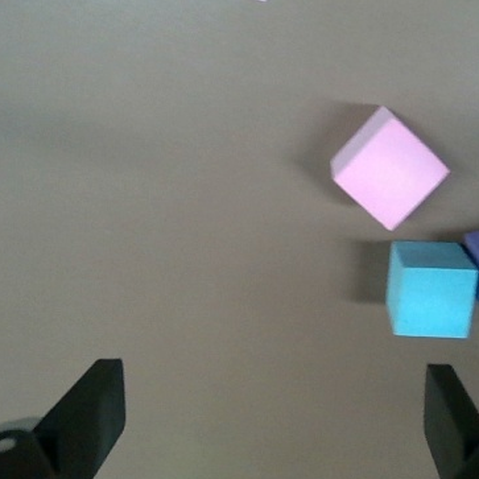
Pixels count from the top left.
Name the horizontal direction in the image that the pink matte cube @ (x=387, y=169) should be moved to align with the gripper.
Answer:
left
fingertips short of the pink matte cube @ (x=387, y=169) after moving the gripper 11 cm forward?
Answer:
yes
